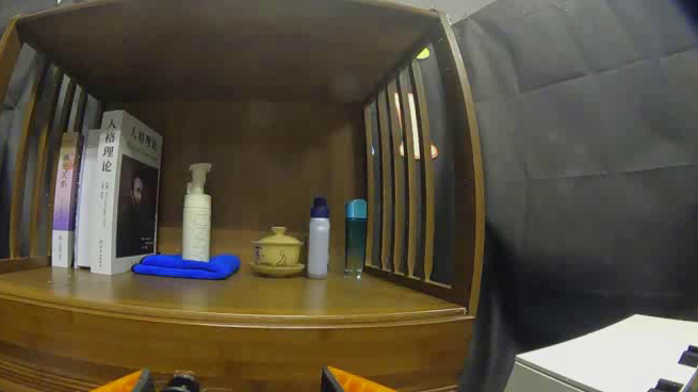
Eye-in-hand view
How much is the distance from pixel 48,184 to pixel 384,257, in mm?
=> about 548 millimetres
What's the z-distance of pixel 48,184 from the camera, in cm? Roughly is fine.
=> about 37 centimetres
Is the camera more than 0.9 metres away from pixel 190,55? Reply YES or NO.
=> NO
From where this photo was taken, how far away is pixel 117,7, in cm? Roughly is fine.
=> about 29 centimetres
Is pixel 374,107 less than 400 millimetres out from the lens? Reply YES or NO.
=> NO
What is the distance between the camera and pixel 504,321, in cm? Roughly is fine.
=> about 104 centimetres
